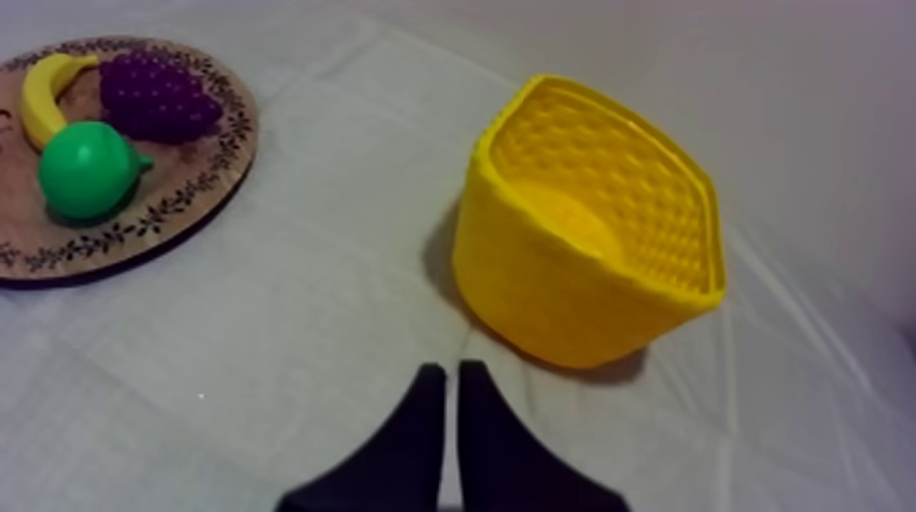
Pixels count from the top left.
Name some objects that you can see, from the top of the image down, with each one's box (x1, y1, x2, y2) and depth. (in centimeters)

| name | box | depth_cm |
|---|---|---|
| brown round plate | [0, 37, 258, 283] | 31.9 |
| purple toy grapes | [100, 50, 224, 144] | 31.9 |
| yellow toy banana | [22, 53, 100, 150] | 27.6 |
| yellow basket | [453, 76, 727, 368] | 45.7 |
| green toy fruit | [38, 121, 151, 219] | 24.5 |

